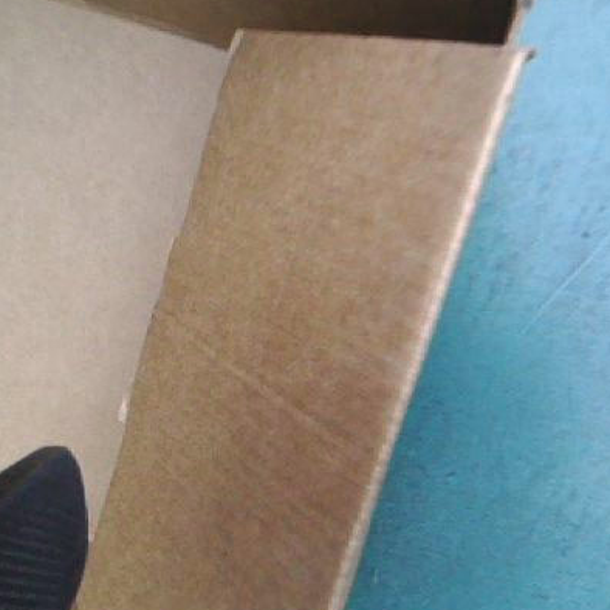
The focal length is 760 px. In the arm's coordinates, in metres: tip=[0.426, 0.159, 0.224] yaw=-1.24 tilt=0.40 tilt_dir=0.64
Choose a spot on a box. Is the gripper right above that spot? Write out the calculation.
Box: at (363, 95)
Where the gripper would land: (378, 470)
Offset right in the image ≈ -0.007 m
Offset up in the image ≈ 0.076 m
Image right, in the arm's axes = (cos(yaw), sin(yaw)) = (cos(-1.24), sin(-1.24)) = (0.325, -0.946)
Image up, in the arm's axes = (-sin(yaw), cos(yaw)) = (0.946, 0.325)
Move = offset right × image right + offset up × image up = -0.007 × (0.325, -0.946) + 0.076 × (0.946, 0.325) = (0.070, 0.031) m
New position = tip + move = (0.426, 0.159) + (0.070, 0.031) = (0.496, 0.190) m
Distance to move = √(0.070² + 0.031²) = 0.077 m
Lined up (within 0.02 m)? 0.077 ≥ 0.02, so no
